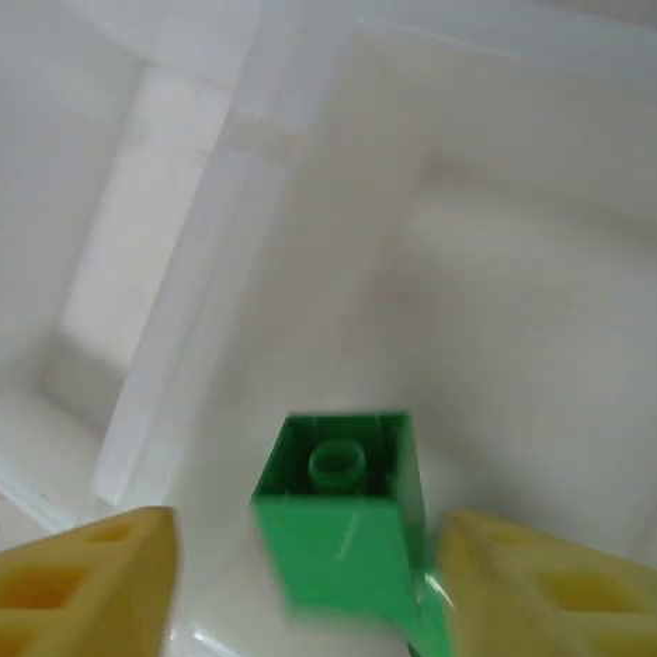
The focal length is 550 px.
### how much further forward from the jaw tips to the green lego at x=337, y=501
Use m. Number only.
0.012

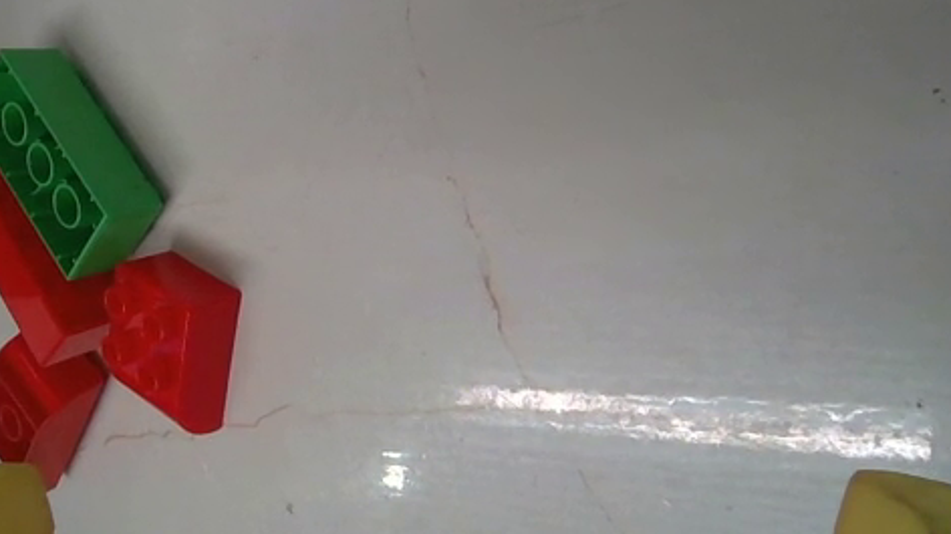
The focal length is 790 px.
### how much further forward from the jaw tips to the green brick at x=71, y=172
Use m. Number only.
0.141

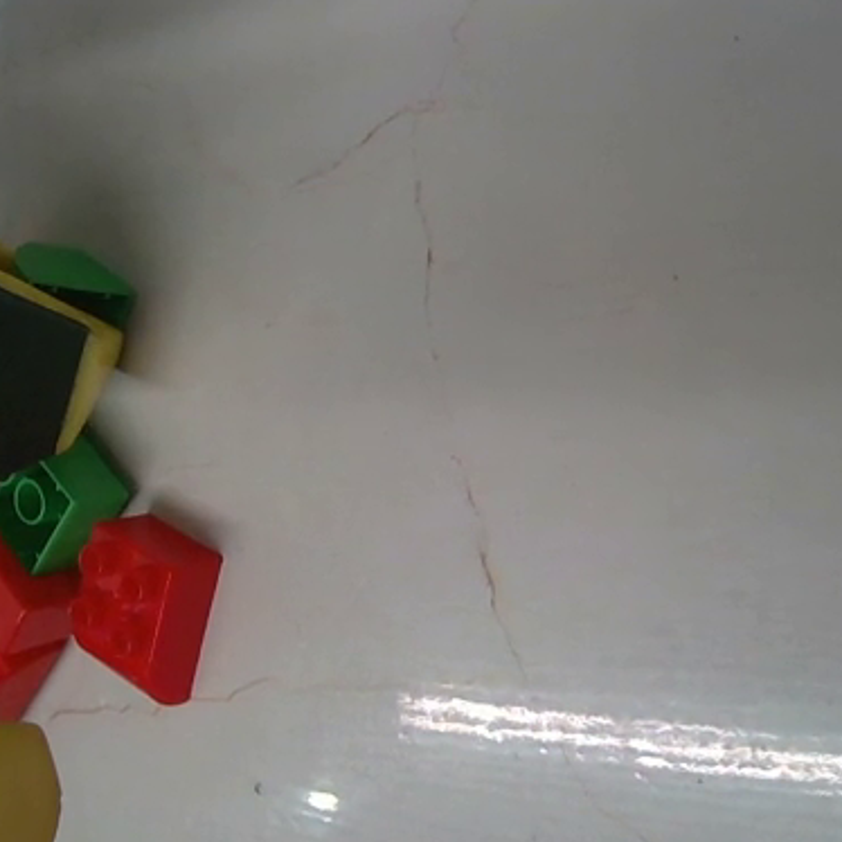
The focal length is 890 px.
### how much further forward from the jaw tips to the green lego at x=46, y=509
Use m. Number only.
0.142

